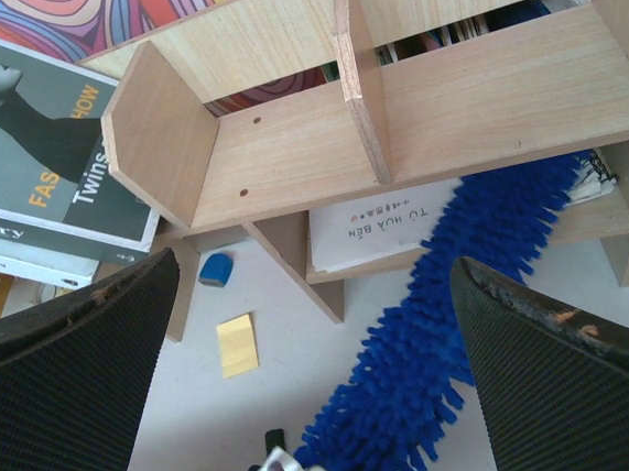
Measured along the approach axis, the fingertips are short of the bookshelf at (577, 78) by 20.1 cm.
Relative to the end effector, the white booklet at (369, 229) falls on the right.
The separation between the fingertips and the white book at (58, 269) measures 30.3 cm.
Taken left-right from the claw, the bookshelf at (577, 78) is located 19.2 cm right.
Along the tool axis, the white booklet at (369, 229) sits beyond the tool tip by 19.7 cm.
